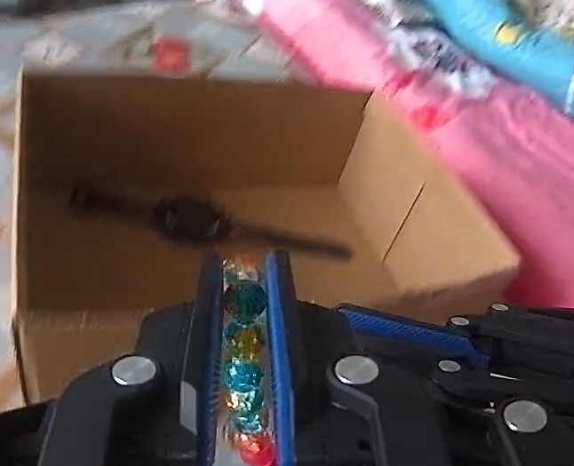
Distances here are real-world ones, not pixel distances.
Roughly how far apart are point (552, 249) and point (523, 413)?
48.1 centimetres

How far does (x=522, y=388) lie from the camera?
0.14 m

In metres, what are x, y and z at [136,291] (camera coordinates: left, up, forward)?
(0.104, -0.043, 0.371)

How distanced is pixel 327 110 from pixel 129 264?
21.4 centimetres

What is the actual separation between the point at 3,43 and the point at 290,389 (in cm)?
63.2

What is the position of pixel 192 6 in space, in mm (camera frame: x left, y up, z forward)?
(143, 343, 769)

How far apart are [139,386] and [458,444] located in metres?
0.05

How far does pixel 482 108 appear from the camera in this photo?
2.279 ft

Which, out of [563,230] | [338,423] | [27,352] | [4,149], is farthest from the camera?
[563,230]

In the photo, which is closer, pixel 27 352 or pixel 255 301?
pixel 255 301

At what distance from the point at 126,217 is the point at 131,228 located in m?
0.01

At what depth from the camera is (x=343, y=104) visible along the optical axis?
18.29 inches

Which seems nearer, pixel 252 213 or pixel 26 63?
pixel 252 213

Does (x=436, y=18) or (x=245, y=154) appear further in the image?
(x=436, y=18)

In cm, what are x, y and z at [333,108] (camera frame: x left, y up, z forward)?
(-4.1, 10.8, 46.5)

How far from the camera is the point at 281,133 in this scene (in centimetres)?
46.8

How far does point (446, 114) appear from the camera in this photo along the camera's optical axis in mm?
633

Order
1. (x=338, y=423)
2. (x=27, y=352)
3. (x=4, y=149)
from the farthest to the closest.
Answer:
(x=4, y=149)
(x=27, y=352)
(x=338, y=423)

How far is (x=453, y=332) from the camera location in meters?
0.18

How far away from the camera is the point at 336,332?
0.318 ft

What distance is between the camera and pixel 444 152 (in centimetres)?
59.5

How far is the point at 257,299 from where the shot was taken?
115mm
